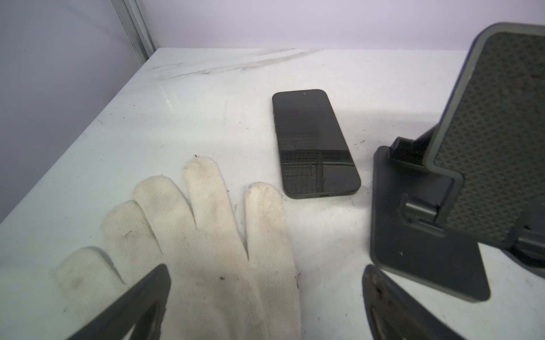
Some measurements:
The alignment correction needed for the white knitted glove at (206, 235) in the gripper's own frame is 4.8 centimeters to the left and 2.3 centimeters down.
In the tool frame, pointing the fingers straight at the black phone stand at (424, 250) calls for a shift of 11.3 centimeters to the right and 2.4 centimeters down.
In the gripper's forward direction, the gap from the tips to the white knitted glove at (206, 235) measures 4.7 centimeters.
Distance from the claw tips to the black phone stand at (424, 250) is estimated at 12.1 centimeters.
